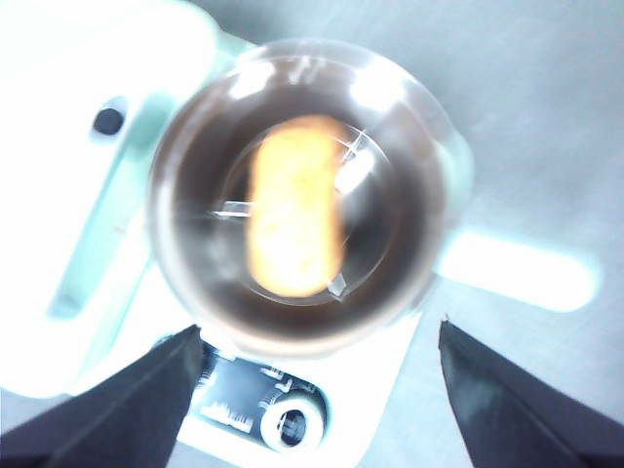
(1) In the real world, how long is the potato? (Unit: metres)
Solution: 0.097 metres
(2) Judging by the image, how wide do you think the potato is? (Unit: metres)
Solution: 0.046 metres
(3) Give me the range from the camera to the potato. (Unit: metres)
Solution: 0.229 metres
